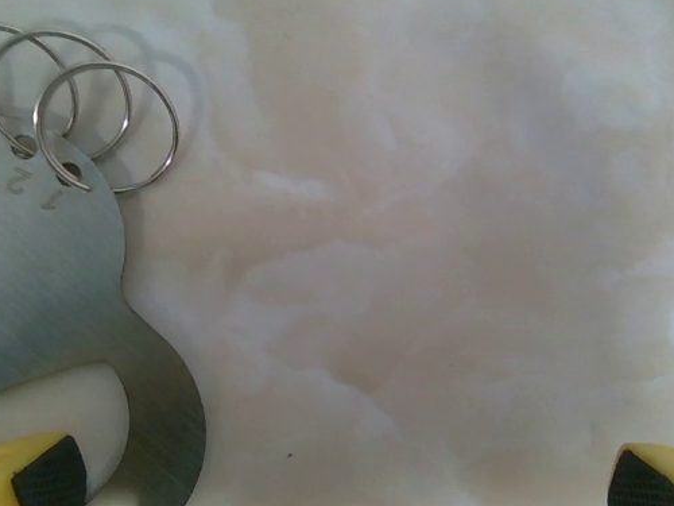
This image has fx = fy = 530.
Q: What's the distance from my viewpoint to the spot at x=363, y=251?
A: roughly 104 mm
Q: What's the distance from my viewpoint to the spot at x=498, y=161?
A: roughly 109 mm
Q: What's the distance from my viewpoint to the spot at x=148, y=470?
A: roughly 96 mm
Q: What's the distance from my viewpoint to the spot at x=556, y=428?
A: roughly 107 mm
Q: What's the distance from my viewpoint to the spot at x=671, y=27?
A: roughly 117 mm
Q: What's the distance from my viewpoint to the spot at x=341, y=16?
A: roughly 107 mm
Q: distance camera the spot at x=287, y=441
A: roughly 99 mm
